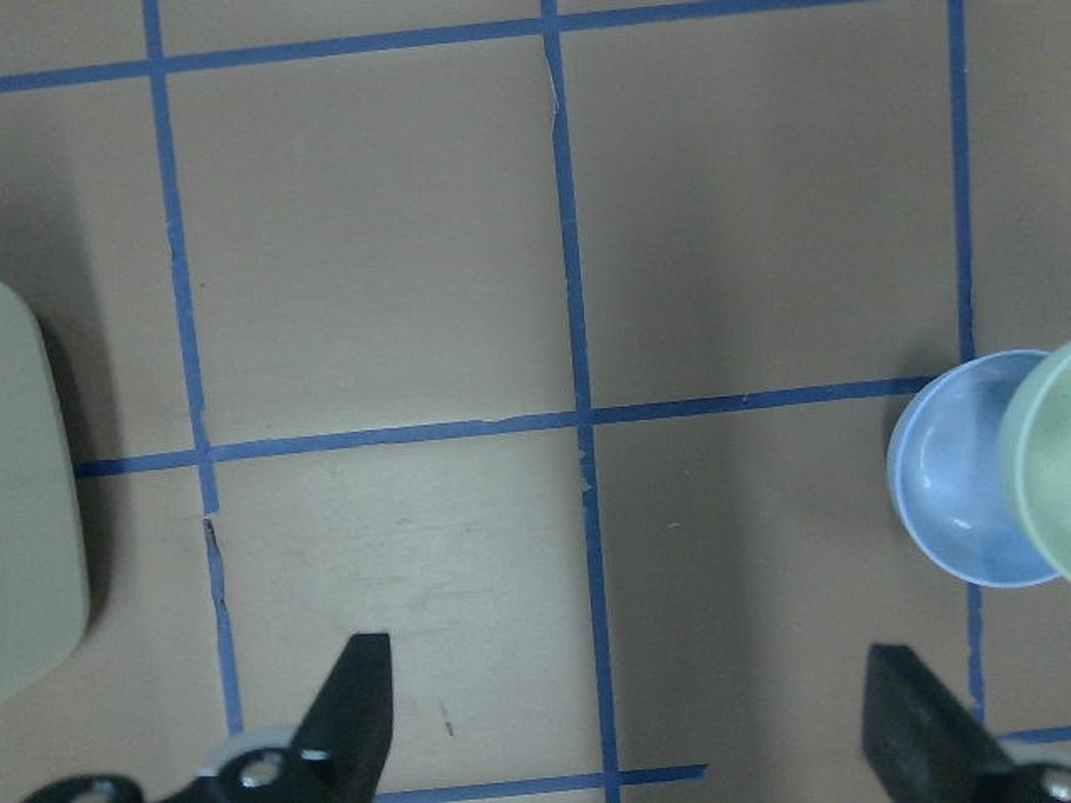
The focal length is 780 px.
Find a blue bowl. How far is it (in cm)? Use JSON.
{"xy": [946, 489], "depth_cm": 48.0}
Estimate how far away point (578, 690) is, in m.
0.506
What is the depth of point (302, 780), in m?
0.106
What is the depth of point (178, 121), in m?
0.478
